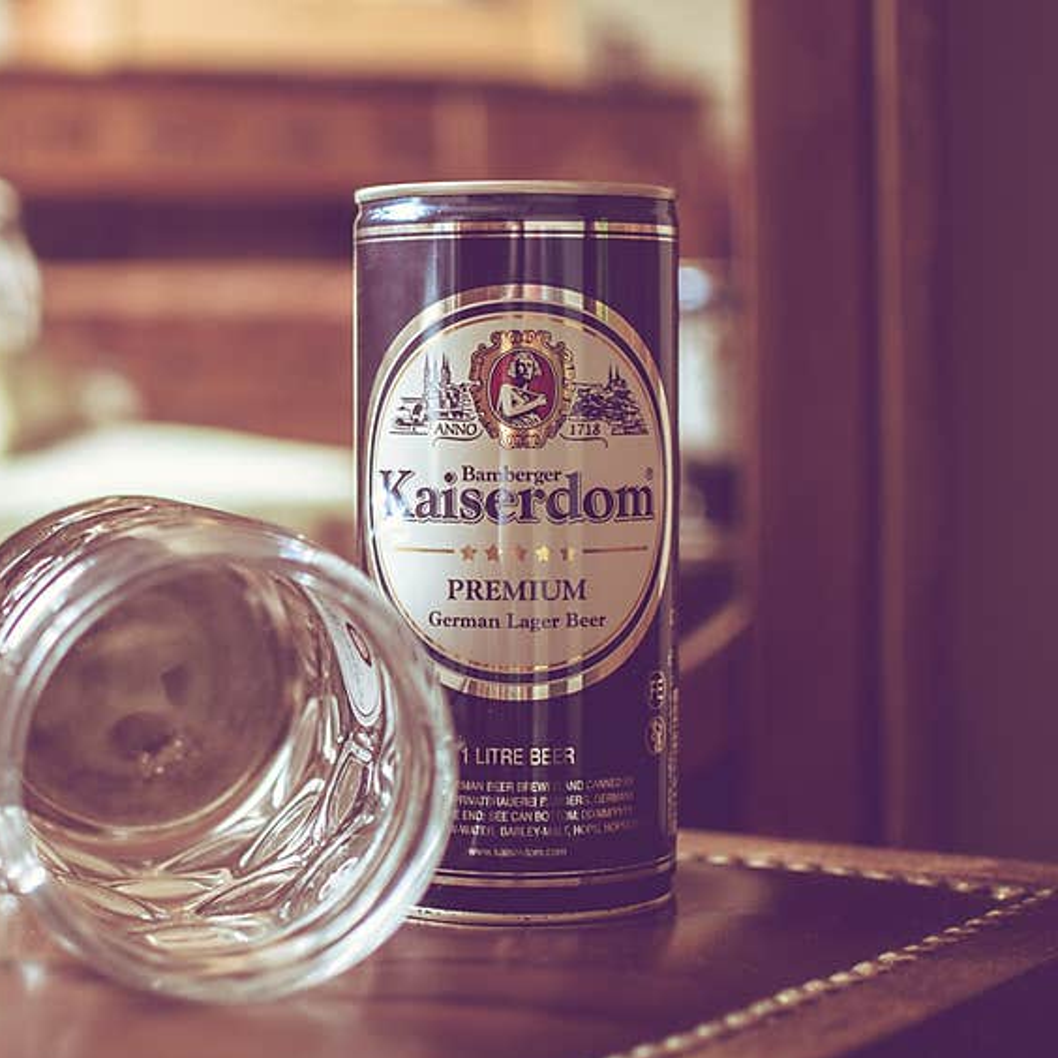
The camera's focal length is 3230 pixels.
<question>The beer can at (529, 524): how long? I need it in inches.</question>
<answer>It measures roughly 7.7 in.</answer>
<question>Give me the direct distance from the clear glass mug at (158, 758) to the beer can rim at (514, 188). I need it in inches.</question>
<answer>They're about 7.2 in apart.</answer>
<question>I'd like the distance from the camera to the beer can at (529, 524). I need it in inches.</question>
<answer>The beer can at (529, 524) sits about 33.8 in away.</answer>
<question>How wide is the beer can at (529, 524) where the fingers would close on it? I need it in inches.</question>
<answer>Looks like 3.3 in.</answer>
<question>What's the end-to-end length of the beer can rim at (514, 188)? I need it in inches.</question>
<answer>I'd say 3.3 in.</answer>
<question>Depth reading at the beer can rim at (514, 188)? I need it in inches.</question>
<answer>Depth: 33.2 in.</answer>
